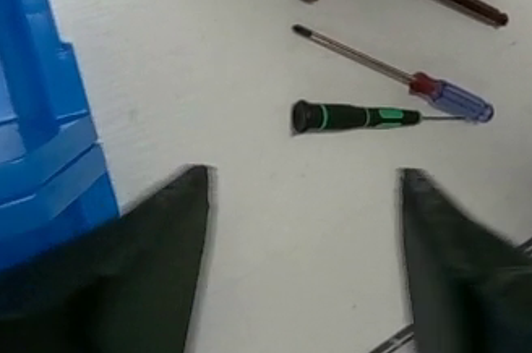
Prompt: If the goal is to get the red-blue screwdriver located at (451, 99) nearer the photo's vertical midline, should I tap its left or right side?
Response: right

Prompt: Sweeping the gripper from the image's left edge toward its right edge, which object does it meet first, the green-black screwdriver located at (310, 119) or the red-blue screwdriver located at (451, 99)?
Response: the green-black screwdriver

